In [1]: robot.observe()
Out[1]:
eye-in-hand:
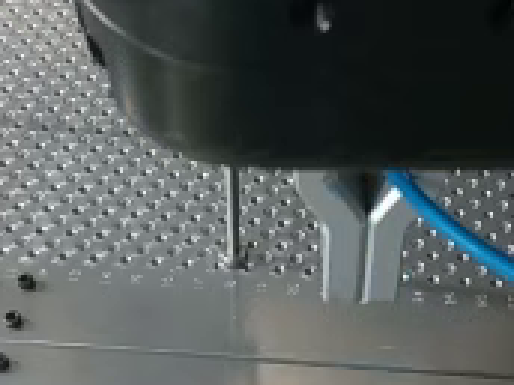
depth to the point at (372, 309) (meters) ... 0.56
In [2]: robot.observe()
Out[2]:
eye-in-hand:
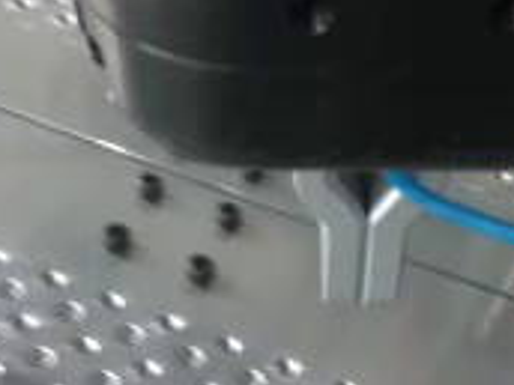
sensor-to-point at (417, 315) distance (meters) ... 0.32
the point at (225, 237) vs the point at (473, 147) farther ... point at (225, 237)
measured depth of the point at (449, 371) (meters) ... 0.30
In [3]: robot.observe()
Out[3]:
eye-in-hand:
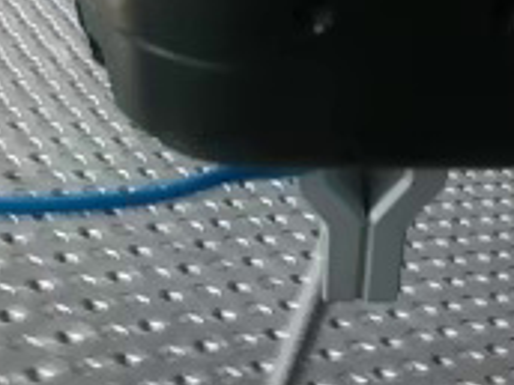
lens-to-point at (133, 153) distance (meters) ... 0.41
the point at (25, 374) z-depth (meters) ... 0.27
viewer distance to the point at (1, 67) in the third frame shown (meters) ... 0.45
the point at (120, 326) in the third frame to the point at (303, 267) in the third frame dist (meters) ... 0.09
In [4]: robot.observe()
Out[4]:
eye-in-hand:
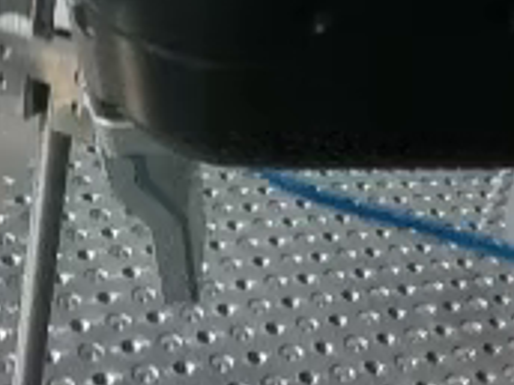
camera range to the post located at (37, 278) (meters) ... 0.24
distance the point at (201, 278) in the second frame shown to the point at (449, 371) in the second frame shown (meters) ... 0.09
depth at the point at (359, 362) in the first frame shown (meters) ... 0.54
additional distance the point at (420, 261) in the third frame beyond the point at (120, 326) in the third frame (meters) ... 0.09
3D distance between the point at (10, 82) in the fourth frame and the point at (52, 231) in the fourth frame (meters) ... 0.04
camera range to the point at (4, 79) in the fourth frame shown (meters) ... 0.22
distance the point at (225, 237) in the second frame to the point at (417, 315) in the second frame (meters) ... 0.07
